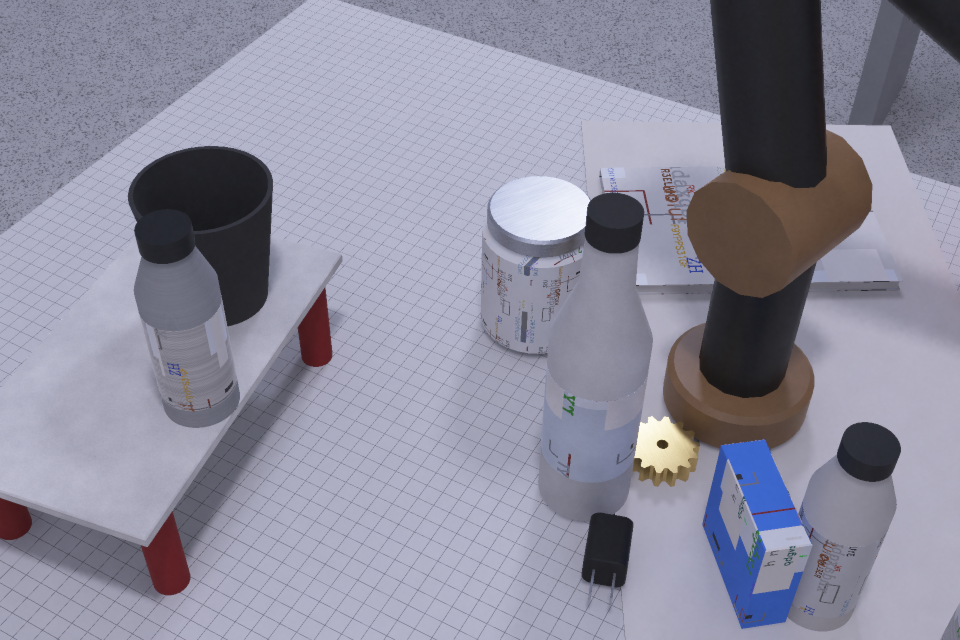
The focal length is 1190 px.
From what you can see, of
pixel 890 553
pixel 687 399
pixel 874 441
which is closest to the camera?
pixel 874 441

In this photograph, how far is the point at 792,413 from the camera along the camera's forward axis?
0.79 metres

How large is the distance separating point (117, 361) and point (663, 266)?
1.365ft

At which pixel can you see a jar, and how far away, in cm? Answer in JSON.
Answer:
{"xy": [530, 258], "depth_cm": 80.6}

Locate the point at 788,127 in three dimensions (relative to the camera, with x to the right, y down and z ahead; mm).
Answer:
(171, -107, 658)

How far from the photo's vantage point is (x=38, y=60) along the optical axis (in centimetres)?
283.2

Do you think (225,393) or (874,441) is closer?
(874,441)

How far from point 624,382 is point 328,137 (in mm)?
487

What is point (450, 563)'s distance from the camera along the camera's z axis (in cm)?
74.0

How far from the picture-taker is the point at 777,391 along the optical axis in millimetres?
797

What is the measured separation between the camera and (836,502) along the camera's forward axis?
635 mm

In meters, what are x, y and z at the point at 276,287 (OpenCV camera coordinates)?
(-0.137, -0.022, 0.799)

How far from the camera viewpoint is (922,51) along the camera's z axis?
9.538 ft

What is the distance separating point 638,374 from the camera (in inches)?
26.68

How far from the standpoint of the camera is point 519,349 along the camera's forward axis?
863 mm

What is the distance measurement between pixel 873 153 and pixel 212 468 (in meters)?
0.64

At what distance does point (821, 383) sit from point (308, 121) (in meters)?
0.51

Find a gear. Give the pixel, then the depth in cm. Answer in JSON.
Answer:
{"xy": [665, 452], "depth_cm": 78.5}

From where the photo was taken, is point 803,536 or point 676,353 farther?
point 676,353
